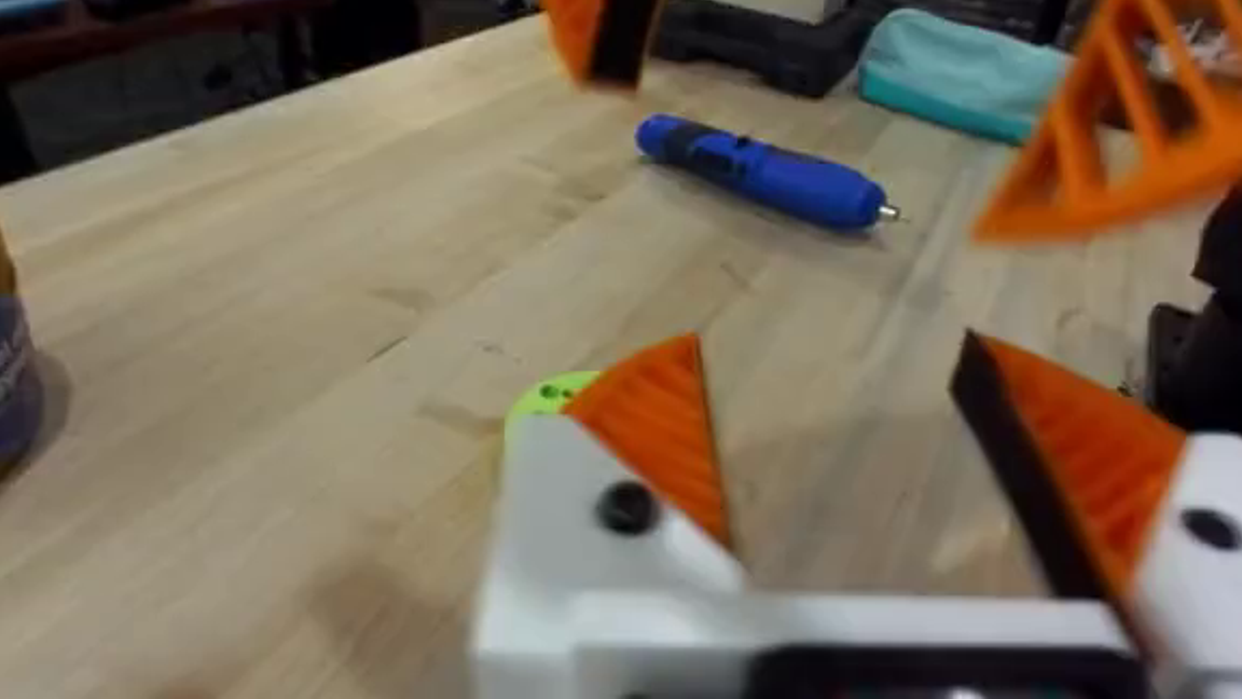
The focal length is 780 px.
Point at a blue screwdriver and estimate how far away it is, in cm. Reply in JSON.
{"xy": [762, 169], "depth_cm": 58.1}
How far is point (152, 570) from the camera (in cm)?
30.6
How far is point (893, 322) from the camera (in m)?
0.494
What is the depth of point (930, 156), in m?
0.713
